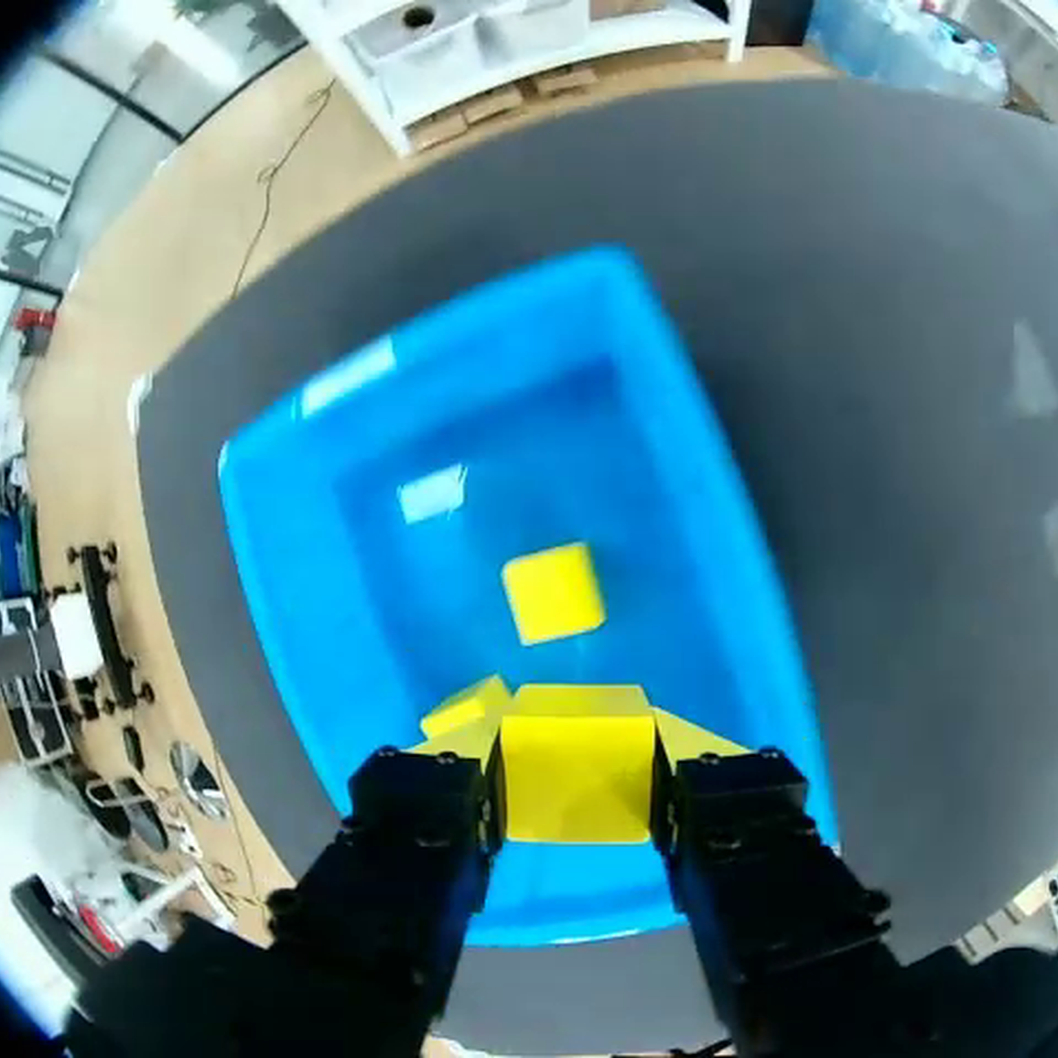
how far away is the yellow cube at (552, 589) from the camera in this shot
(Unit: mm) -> 170
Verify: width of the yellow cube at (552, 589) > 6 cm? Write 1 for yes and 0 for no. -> 0
